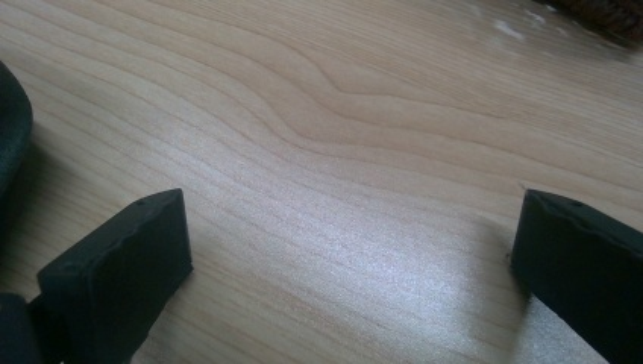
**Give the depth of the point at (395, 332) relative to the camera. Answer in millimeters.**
approx. 93 mm

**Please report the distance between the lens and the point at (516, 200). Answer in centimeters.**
approx. 10.9 cm

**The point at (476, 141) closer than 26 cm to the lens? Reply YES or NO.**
YES

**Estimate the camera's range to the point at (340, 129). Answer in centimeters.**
approx. 12.0 cm

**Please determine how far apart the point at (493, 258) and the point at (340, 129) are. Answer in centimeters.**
approx. 6.6 cm

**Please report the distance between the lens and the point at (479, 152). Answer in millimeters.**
approx. 117 mm

